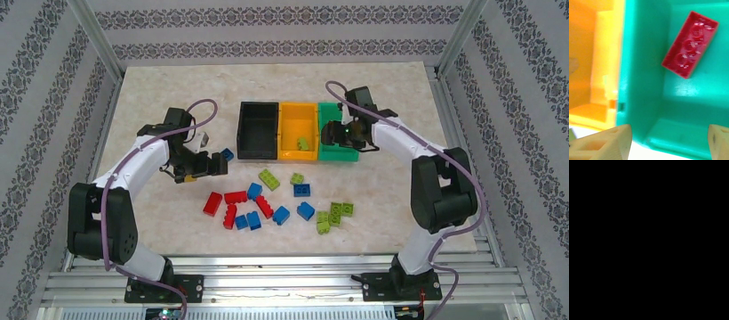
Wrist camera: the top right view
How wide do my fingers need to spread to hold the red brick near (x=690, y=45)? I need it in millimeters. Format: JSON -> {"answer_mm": 32}
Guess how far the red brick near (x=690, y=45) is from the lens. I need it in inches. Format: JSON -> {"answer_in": 5}
